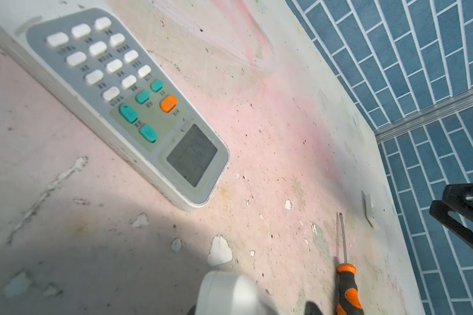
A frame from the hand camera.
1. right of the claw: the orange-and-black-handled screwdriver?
yes
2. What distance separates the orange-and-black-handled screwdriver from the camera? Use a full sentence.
The camera sees the orange-and-black-handled screwdriver at a depth of 9.0 inches.
